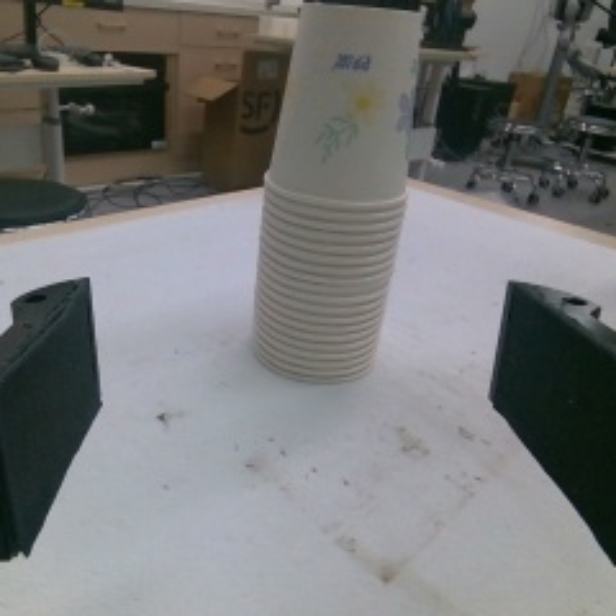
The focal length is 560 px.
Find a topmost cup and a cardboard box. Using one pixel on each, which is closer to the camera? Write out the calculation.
Topmost cup: at (347, 109), depth ≈ 23.8 cm
Cardboard box: at (239, 101), depth ≈ 255.3 cm
Depths: 23.8 < 255.3
Closer to the camera: topmost cup
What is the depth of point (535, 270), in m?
0.467
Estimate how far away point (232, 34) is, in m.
2.898
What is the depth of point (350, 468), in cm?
24.4
